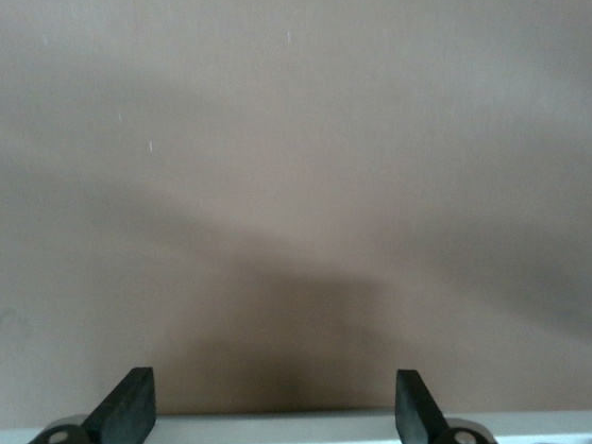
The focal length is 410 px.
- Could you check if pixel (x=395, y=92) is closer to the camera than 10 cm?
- No.
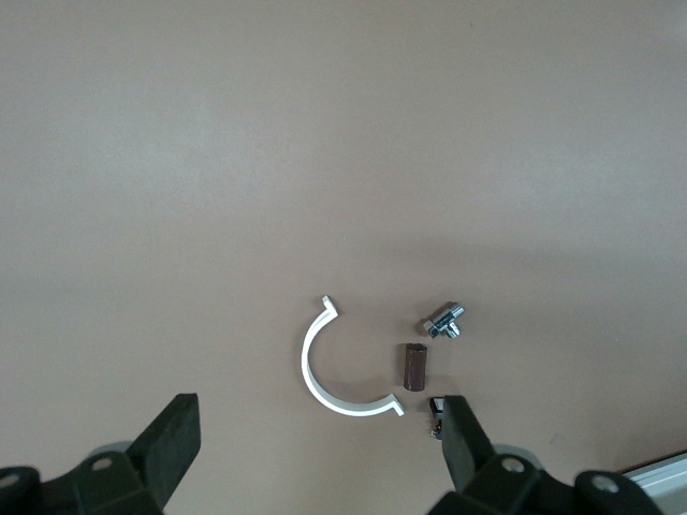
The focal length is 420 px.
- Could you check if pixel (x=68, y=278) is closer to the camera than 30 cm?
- No.
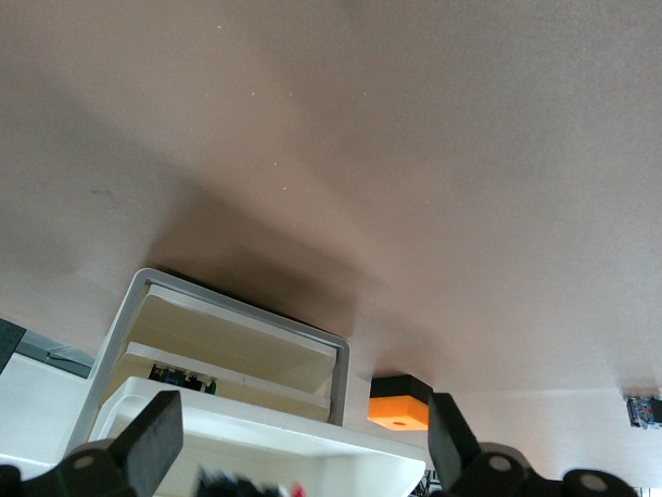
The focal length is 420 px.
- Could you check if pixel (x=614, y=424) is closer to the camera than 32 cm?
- No.
